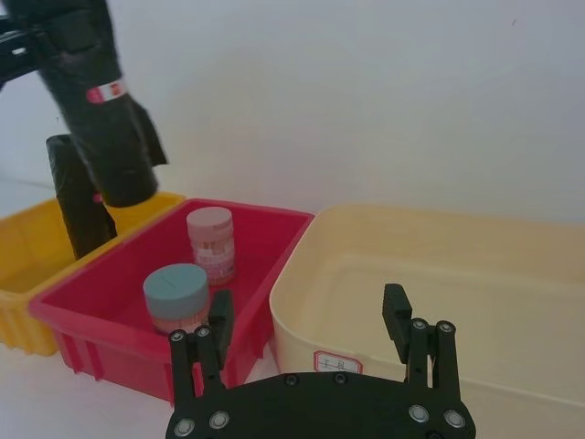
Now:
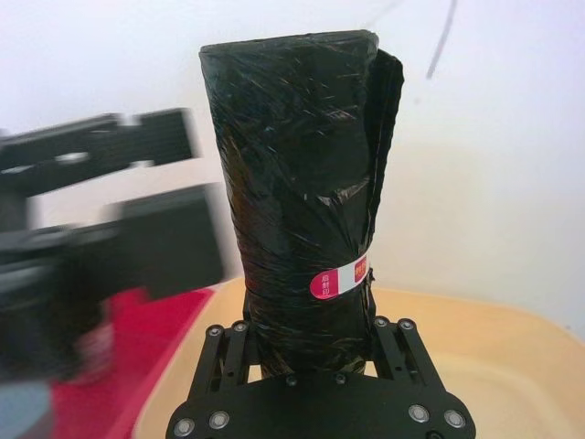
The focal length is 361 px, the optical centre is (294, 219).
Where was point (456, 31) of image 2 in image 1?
out of view
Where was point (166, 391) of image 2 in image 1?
[287, 282]
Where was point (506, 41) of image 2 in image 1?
out of view
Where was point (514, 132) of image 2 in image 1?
out of view
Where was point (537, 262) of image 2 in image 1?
out of view
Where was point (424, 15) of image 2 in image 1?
out of view
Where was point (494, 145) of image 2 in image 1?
out of view
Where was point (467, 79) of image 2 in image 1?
out of view
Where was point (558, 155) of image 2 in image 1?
out of view
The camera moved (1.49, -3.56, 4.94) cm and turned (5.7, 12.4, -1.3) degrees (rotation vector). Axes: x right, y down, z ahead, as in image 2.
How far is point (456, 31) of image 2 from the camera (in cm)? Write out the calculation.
Match in image 1: out of view, so can't triangulate
Depth by eye ≈ 34.7 cm
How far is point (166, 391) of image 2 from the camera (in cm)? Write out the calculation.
Match in image 1: (287, 282)
Lens distortion: small
Without the rotation = (287, 282) rotated by (-5.7, -12.4, 1.3) degrees = (204, 321)
Parallax in y = 321 - 391 = -70 px
Pixels from centre = 321 - 219 = 102 px
Depth = (focal length × move down - pixels from centre × move ahead) / parallax = (361 × (-3.56) - 102 × 4.94) / (-70) = (-1285.16 - 503.88) / (-70) = -1789.04 / (-70) = 25.6 cm
